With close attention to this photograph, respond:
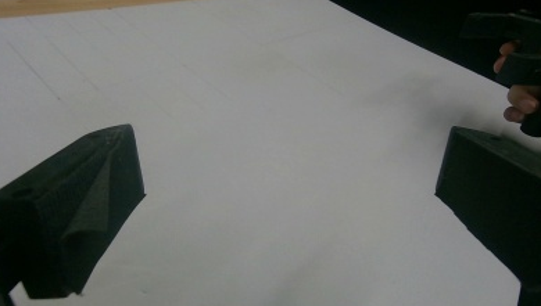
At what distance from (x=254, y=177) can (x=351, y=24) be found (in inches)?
17.43

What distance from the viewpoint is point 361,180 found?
0.828 ft

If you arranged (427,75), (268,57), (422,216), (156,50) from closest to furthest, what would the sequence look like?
1. (422,216)
2. (156,50)
3. (268,57)
4. (427,75)

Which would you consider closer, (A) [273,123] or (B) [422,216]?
(B) [422,216]

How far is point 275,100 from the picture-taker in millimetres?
313

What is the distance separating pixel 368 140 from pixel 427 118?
112 mm

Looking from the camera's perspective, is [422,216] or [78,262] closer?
[78,262]

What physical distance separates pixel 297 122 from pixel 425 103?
7.73 inches

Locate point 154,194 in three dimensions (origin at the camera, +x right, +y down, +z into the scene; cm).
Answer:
(-7.7, 2.8, 20.0)

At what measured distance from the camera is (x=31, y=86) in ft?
0.817

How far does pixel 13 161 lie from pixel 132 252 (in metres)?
0.105

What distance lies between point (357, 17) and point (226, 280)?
576 mm

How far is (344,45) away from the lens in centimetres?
46.9

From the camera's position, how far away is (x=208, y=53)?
1.161 feet

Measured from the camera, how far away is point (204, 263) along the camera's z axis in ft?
0.571

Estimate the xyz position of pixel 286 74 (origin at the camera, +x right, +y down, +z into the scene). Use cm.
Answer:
(1.9, -9.4, 35.8)

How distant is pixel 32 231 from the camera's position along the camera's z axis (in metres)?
0.054

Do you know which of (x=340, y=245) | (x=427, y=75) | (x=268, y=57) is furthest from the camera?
(x=427, y=75)

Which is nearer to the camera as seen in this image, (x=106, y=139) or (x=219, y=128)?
(x=106, y=139)

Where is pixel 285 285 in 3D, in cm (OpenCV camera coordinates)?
(0.9, 7.8, 17.5)

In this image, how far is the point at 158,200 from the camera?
19.8cm

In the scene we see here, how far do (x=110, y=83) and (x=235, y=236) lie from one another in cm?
18.8

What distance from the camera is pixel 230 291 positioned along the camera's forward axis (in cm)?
16.6
